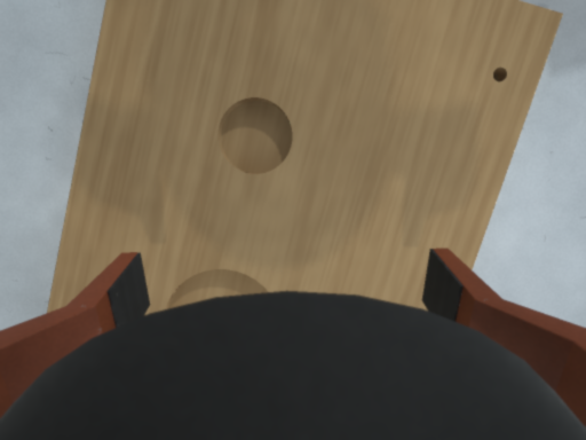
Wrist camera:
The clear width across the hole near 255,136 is 2.8 cm.
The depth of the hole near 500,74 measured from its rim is 0.6 cm.
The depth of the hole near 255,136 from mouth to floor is 0.6 cm.
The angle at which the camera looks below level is 82 deg.
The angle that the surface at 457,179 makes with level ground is 0 deg.
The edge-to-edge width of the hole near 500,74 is 0.5 cm.
